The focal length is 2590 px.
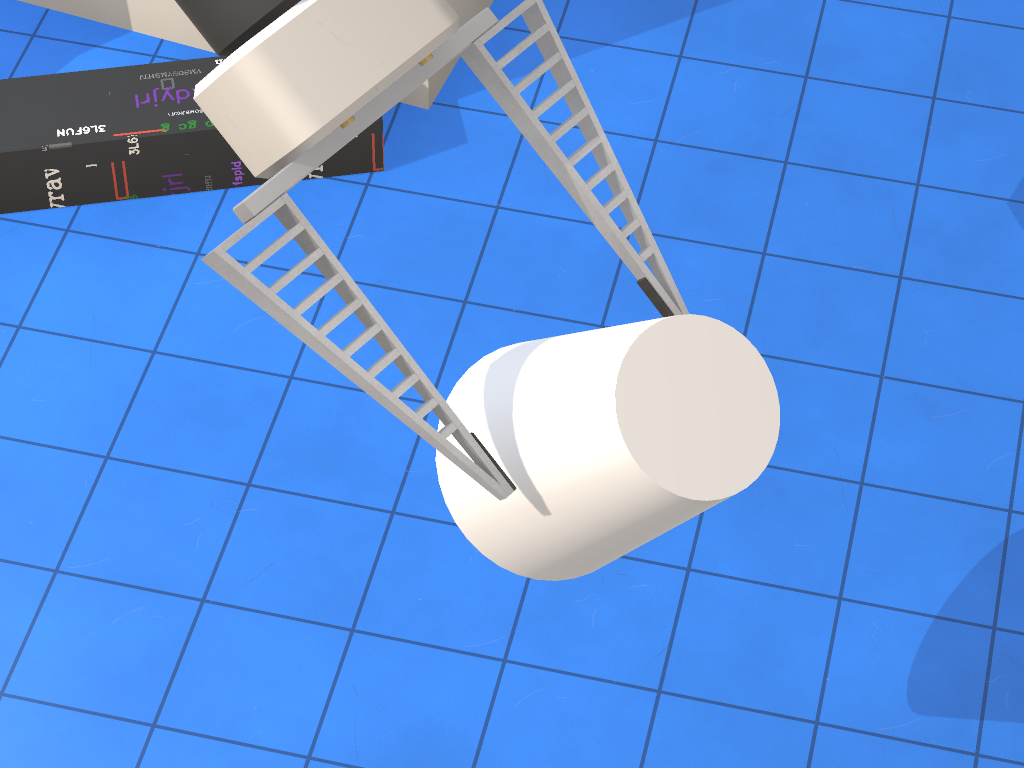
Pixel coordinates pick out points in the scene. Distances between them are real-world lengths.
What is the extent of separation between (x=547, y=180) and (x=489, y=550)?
35.4cm

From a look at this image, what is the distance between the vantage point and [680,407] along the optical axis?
2.490 ft

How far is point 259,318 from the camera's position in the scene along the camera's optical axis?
3.590 feet

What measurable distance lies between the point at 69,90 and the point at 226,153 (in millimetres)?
74

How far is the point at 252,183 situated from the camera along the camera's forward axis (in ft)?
3.760

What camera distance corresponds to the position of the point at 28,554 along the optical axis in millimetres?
1008

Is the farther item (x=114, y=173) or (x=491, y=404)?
(x=114, y=173)

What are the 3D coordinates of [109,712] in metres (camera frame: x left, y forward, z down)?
(0.149, 0.959, 0.122)

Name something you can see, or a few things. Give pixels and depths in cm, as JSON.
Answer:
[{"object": "cup", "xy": [608, 439], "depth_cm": 75.4}]

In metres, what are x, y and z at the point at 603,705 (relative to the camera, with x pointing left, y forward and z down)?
(-0.034, 0.964, 0.120)

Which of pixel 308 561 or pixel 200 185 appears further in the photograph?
pixel 200 185

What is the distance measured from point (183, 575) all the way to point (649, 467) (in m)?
0.306

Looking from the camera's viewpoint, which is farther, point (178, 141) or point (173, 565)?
point (178, 141)

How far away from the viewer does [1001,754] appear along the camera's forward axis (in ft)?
3.124

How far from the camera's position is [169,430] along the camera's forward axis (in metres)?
1.052

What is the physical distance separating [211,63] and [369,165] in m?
0.083

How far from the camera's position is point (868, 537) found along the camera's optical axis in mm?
1020

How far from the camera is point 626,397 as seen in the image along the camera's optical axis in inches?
29.59
